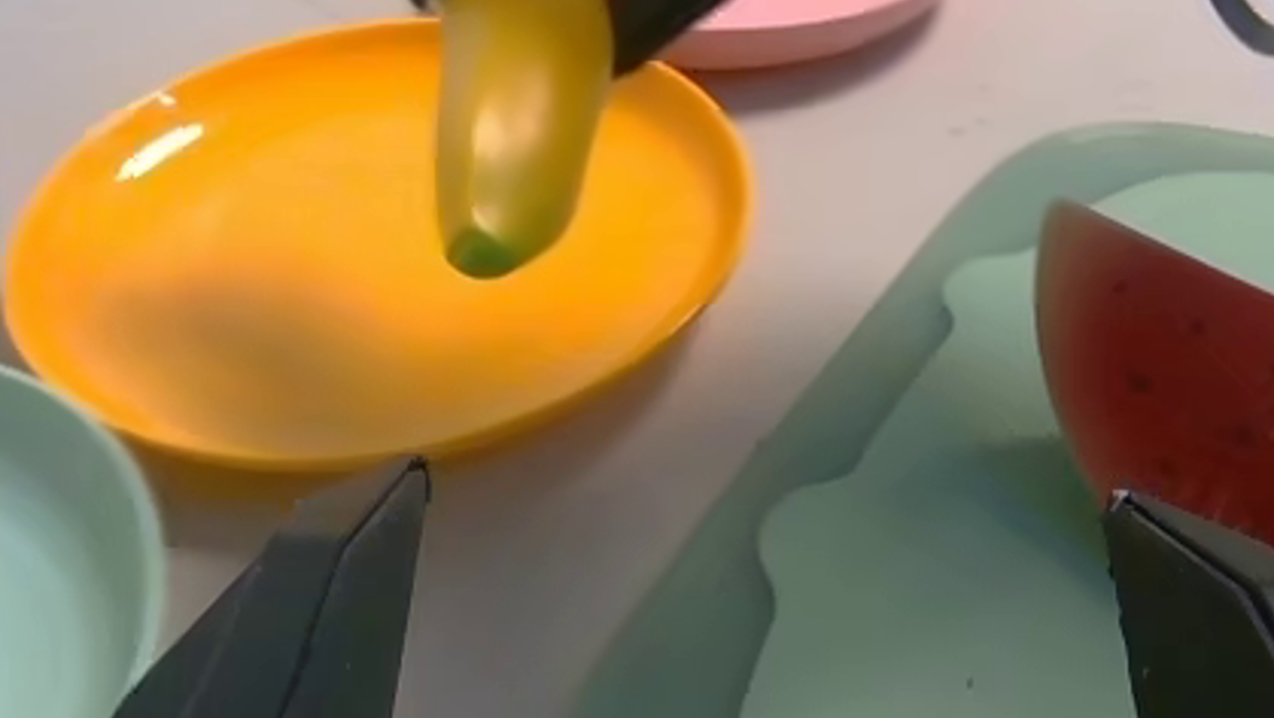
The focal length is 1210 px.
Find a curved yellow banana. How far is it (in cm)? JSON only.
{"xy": [530, 53], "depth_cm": 23.7}
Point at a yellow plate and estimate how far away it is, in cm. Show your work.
Pixel: (232, 281)
Edges: (4, 302), (749, 185)
Size in pixels = √((749 - 4)² + (302 - 185)²) = 754 px
Real size ≈ 20.6 cm
Distance from the camera = focal length · real size / size in pixels = 1210 · 20.6 / 754 = 33.1 cm
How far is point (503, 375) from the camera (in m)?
0.318
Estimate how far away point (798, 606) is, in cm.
27.0
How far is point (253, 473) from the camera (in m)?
0.304
